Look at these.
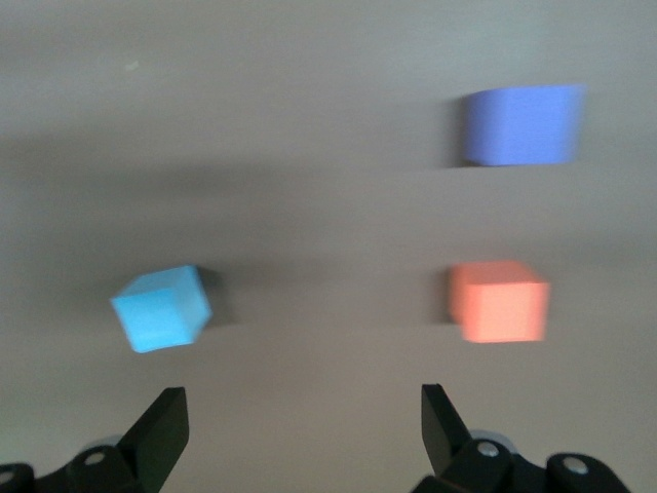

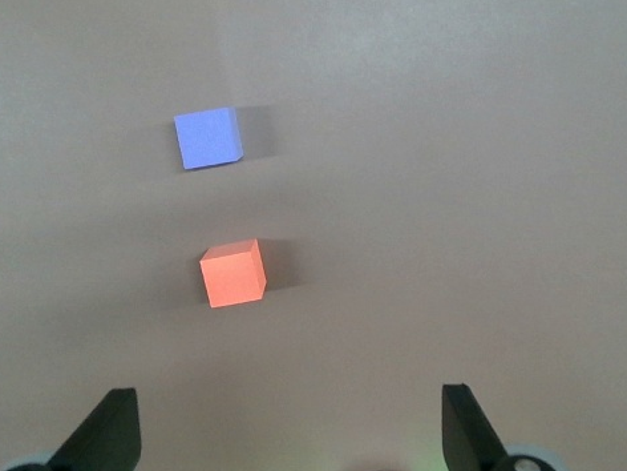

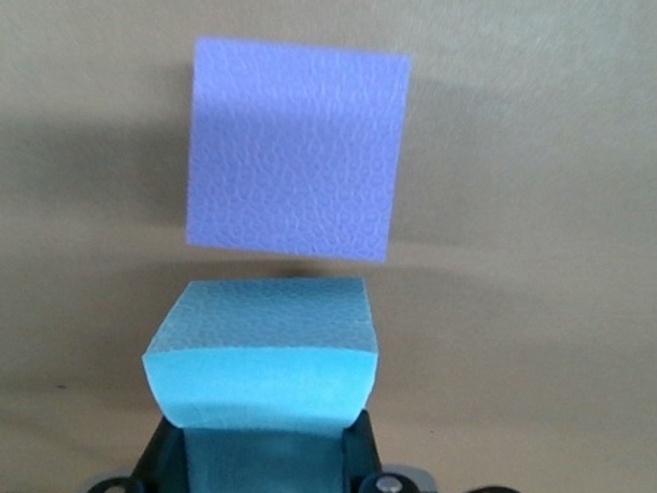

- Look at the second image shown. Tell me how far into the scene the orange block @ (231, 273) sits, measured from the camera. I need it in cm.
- 61.0 centimeters
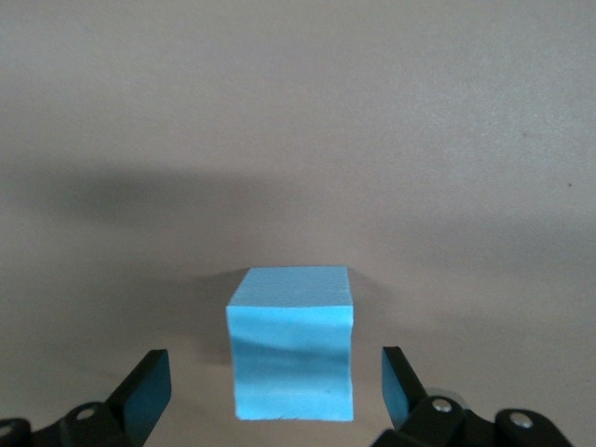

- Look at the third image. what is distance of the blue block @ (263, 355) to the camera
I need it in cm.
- 14.7 centimeters
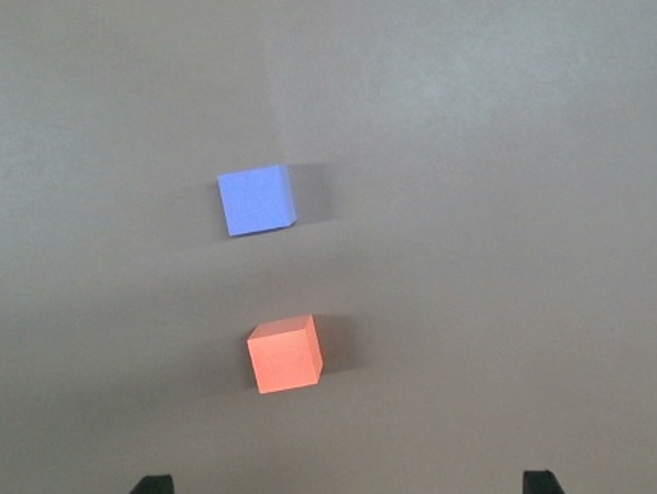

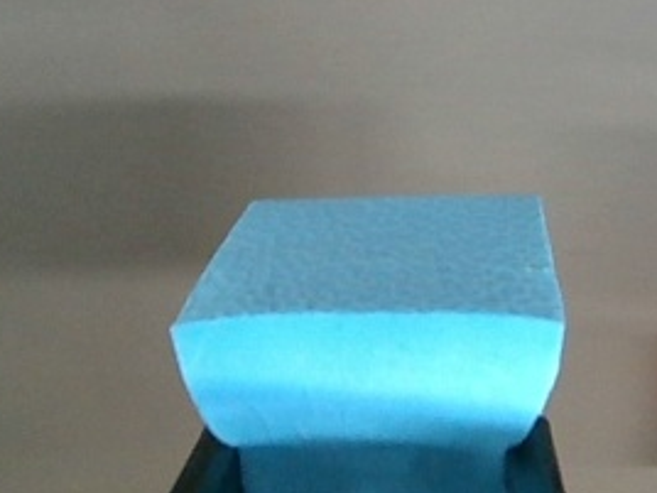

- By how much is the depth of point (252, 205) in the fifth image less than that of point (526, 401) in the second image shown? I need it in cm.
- 13.1 centimeters
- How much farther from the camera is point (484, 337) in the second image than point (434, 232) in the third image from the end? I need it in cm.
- 48.3 centimeters
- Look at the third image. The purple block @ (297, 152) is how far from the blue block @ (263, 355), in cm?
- 5.6 centimeters
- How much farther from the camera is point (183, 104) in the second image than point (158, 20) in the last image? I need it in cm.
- 28.2 centimeters
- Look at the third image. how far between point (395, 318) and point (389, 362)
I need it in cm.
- 2.0 centimeters
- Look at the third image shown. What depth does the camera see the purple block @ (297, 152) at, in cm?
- 15.7 centimeters
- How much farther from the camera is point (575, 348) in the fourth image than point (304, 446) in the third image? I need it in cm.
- 6.9 centimeters
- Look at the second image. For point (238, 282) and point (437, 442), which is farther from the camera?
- point (437, 442)
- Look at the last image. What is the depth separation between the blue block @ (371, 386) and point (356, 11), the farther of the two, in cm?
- 17.4 centimeters
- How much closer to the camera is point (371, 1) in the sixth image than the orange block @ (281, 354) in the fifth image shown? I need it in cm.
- 28.8 centimeters
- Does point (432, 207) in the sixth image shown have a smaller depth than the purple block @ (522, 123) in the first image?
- yep
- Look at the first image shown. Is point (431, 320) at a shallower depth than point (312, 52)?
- nope
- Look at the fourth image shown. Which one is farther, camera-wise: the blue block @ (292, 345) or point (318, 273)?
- point (318, 273)
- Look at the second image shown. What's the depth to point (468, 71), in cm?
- 60.1 centimeters
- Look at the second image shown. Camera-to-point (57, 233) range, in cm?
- 65.9 centimeters
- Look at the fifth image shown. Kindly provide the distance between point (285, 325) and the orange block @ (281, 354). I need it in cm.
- 3.9 centimeters
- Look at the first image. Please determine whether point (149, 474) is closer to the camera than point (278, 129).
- yep
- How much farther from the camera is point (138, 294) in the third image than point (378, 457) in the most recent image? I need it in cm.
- 7.3 centimeters
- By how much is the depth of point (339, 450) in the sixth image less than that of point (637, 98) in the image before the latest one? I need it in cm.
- 43.5 centimeters
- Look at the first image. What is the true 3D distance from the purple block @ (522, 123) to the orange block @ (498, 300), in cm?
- 15.6 centimeters
